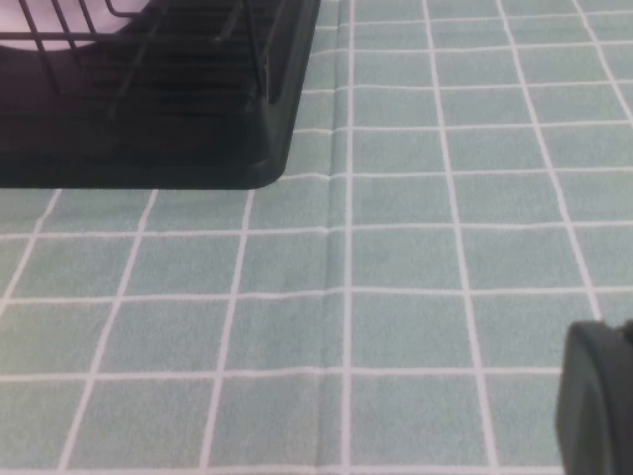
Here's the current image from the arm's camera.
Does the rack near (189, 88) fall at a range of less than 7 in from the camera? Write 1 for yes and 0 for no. 0
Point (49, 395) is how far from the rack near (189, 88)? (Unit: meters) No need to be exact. Estimated: 0.17 m.
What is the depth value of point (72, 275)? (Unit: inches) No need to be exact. Somewhere near 13 in.
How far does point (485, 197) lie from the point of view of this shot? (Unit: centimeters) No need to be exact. The depth is 34 cm.
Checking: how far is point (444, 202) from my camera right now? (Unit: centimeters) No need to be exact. 35 cm or so.
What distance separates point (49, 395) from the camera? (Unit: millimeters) That's 277 mm.
